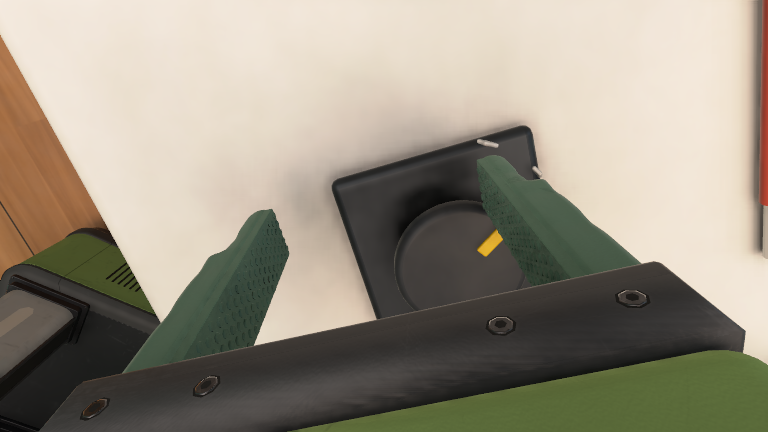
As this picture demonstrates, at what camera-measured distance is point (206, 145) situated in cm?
20.9

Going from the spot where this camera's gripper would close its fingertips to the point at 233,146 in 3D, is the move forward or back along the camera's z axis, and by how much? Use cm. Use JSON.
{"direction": "forward", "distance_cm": 2.4}

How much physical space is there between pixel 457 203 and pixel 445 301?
49mm

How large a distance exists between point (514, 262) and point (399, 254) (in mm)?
54

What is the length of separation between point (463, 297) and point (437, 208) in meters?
0.046

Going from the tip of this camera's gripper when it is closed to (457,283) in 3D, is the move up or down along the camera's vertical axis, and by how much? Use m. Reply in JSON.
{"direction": "down", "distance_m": 0.035}

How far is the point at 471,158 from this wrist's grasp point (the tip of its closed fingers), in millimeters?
55

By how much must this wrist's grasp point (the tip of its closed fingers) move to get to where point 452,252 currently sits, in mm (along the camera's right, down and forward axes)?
(34, 20, 7)

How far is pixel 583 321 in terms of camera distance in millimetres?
63

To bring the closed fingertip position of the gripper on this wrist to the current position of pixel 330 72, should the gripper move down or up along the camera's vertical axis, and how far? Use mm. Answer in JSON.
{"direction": "up", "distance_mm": 65}

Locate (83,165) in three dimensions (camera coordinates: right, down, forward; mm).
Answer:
(-152, -26, 211)

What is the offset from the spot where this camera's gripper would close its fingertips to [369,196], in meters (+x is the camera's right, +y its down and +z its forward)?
(-0.005, -0.006, 0.024)

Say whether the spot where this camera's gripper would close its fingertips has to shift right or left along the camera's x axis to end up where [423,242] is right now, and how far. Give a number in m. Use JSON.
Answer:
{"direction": "right", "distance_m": 0.020}

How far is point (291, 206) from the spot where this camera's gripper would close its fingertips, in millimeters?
59

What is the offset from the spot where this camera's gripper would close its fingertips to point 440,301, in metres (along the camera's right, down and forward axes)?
(0.030, 0.045, 0.015)

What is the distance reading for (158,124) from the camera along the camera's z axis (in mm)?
205

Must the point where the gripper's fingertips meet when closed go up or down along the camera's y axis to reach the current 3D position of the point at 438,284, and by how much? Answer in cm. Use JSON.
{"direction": "down", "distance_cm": 3.6}

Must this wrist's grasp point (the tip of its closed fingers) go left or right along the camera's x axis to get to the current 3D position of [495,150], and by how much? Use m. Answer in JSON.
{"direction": "right", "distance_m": 0.057}

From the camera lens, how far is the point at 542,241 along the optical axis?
107mm

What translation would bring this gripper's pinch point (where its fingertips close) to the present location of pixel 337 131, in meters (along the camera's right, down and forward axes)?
(-0.021, -0.039, 0.023)
